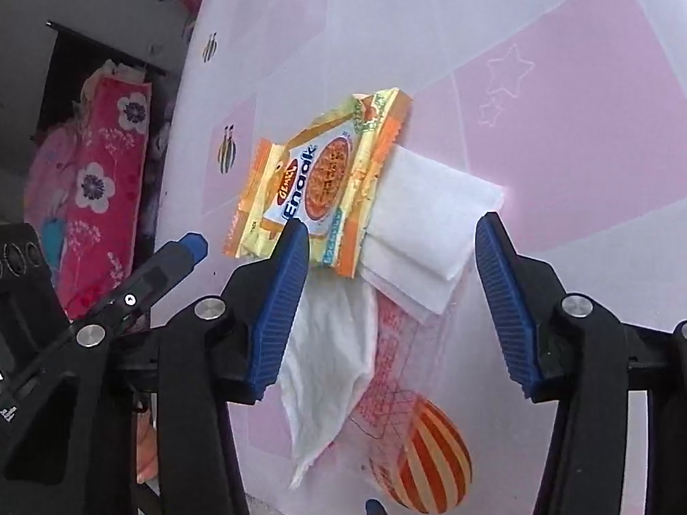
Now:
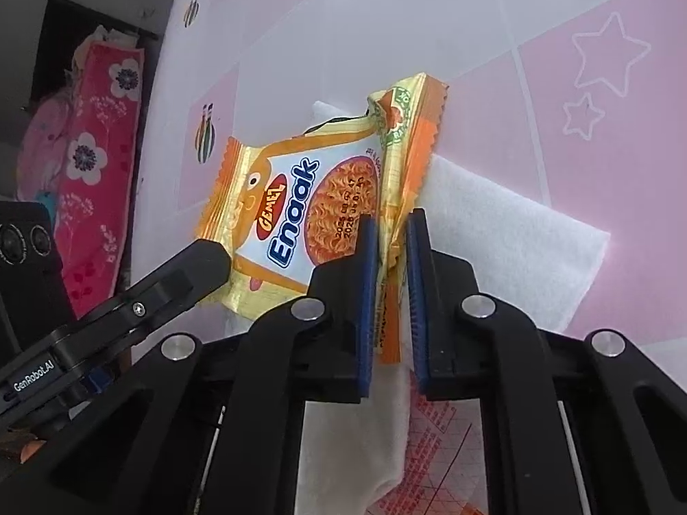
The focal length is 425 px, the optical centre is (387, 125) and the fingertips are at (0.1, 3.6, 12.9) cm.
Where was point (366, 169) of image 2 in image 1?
[341, 146]
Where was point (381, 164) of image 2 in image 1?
[355, 143]
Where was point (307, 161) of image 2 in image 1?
[310, 147]
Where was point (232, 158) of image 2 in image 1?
[264, 154]
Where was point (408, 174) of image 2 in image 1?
[375, 152]
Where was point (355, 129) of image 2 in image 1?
[335, 117]
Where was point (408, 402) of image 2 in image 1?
[375, 316]
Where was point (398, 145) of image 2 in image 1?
[371, 132]
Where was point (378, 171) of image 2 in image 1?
[350, 147]
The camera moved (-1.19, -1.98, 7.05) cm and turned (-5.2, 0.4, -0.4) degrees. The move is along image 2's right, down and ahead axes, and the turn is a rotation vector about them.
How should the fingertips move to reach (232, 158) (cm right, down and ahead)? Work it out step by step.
In image 1: (264, 154)
Lens distortion: small
With the camera's turn undone = (264, 154) rotated by (5.2, -0.4, 0.4) degrees = (261, 115)
Shift in y = 115 - 158 = -43 px
Pixels from centre = 115 - 125 = -10 px
Depth = (focal length * move down - pixels from centre * move ahead) / shift = (425 * (-1.98) - (-10) * 7.05) / (-43) = (-841.5 - (-70.5)) / (-43) = -771 / (-43) = 17.9 cm
Right of the camera ~ -6.9 cm
Down from the camera ~ 1.5 cm
From the fingertips = (right, down, depth) - fingertips = (-6.9, 1.5, 17.9) - (0.1, 3.6, 12.9) = (-7.0, -2.1, 5.0) cm
Between the fingers? no
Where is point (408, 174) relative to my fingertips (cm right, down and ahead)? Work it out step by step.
In image 1: (375, 152)
Lens distortion: small
With the camera's turn undone = (375, 152) rotated by (5.2, -0.4, 0.4) degrees = (372, 113)
Shift in y = 113 - 174 = -61 px
Pixels from centre = 113 - 125 = -12 px
Depth = (focal length * move down - pixels from centre * move ahead) / shift = (425 * (-1.98) - (-12) * 7.05) / (-61) = (-841.5 - (-84.6)) / (-61) = -756.9 / (-61) = 12.4 cm
Right of the camera = (x - centre x) * depth / focal length = (408 - 387) * 12.4 / 425 = 0.6 cm
Down from the camera = (y - centre y) * depth / focal length = (174 - 125) * 12.4 / 425 = 1.4 cm
From the fingertips = (right, down, depth) - fingertips = (0.6, 1.4, 12.4) - (0.1, 3.6, 12.9) = (0.5, -2.2, -0.5) cm
Between the fingers? no
